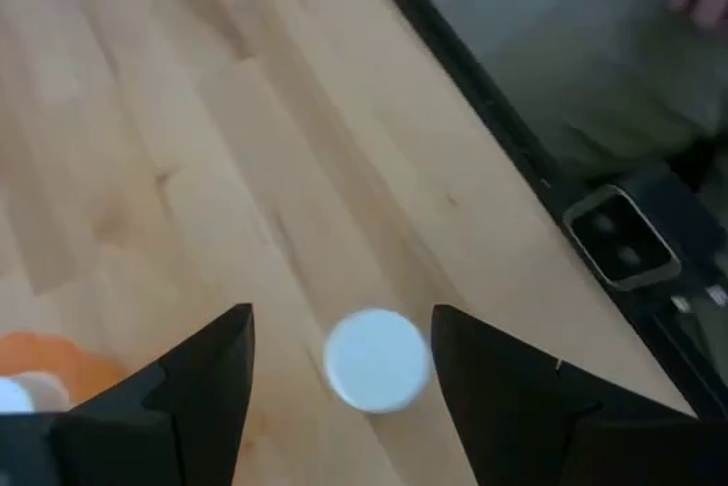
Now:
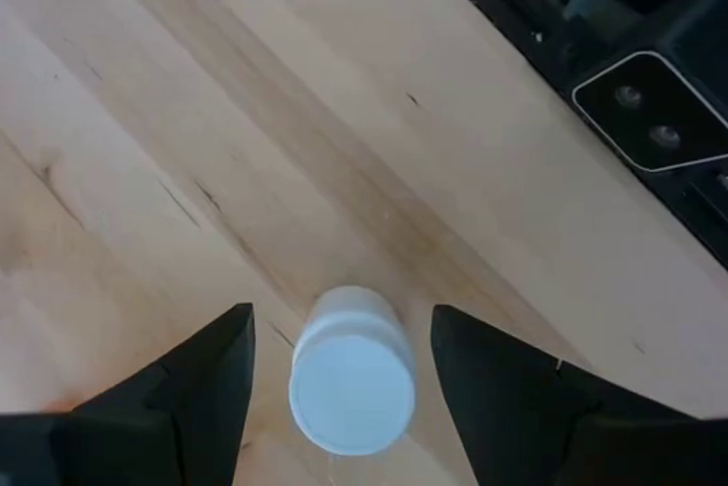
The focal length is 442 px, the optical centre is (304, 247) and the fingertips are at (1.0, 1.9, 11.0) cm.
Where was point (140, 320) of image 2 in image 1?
[192, 307]
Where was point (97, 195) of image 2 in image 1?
[195, 204]
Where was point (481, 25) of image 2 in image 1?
[507, 165]
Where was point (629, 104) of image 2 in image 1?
[604, 229]
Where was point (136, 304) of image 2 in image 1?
[195, 293]
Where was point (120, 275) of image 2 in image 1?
[189, 268]
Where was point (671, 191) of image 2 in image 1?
[634, 311]
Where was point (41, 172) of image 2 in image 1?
[159, 177]
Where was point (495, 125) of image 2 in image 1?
[508, 236]
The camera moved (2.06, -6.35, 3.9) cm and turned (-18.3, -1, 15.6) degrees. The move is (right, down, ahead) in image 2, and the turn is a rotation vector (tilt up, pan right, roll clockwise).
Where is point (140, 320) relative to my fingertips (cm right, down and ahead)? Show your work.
Match in image 1: (192, 307)
Lens distortion: small
Without the rotation = (192, 307) rotated by (18.3, 1, -15.6) degrees = (201, 193)
Disparity in y = 193 − 320 = -127 px
Pixels from centre = 193 − 247 = -54 px
Depth = (focal length × move down − pixels from centre × move ahead) / disparity = (442 × (-6.35) − (-54) × 3.9) / (-127) = (-2806.7 − (-210.6)) / (-127) = -2596.1 / (-127) = 20.4 cm
Right of the camera = (x − centre x) × depth / focal length = (140 − 304) × 20.4 / 442 = -7.6 cm
Down from the camera = (y − centre y) × depth / focal length = (320 − 247) × 20.4 / 442 = 3.4 cm
Offset = (right, down, depth) − fingertips = (-7.6, 3.4, 20.4) − (1.0, 1.9, 11.0) = (-8.6, 1.5, 9.4) cm
Would the fingertips close on that exact spot? no
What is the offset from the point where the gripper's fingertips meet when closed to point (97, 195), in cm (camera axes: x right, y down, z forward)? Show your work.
Match in image 1: (195, 204)
Lens distortion: small
Without the rotation = (195, 204) rotated by (18.3, 1, -15.6) degrees = (167, 88)
Disparity in y = 88 − 195 = -107 px
Pixels from centre = 88 − 247 = -159 px
Depth = (focal length × move down − pixels from centre × move ahead) / disparity = (442 × (-6.35) − (-159) × 3.9) / (-107) = (-2806.7 − (-620.1)) / (-107) = -2186.6 / (-107) = 20.4 cm
Right of the camera = (x − centre x) × depth / focal length = (97 − 304) × 20.4 / 442 = -9.6 cm
Down from the camera = (y − centre y) × depth / focal length = (195 − 247) × 20.4 / 442 = -2.4 cm
Offset = (right, down, depth) − fingertips = (-9.6, -2.4, 20.4) − (1.0, 1.9, 11.0) = (-10.6, -4.3, 9.4) cm
Would the fingertips close on that exact spot? no
